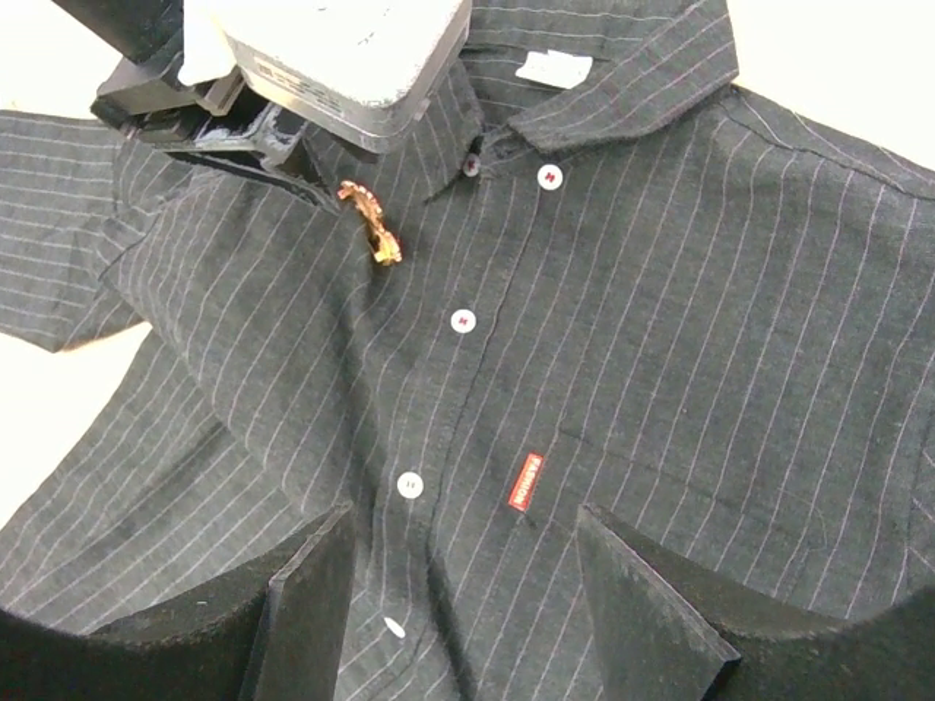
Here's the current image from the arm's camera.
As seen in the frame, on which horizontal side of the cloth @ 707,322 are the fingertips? Left.
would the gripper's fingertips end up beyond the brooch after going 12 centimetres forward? No.
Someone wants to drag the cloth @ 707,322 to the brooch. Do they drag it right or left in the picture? Left.
